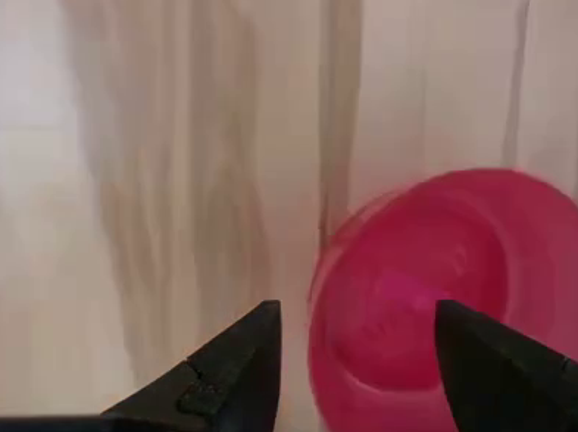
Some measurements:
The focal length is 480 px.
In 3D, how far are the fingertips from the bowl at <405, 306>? 0.122 m
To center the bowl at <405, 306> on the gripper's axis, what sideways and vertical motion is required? 0.032 m right, 0.052 m down
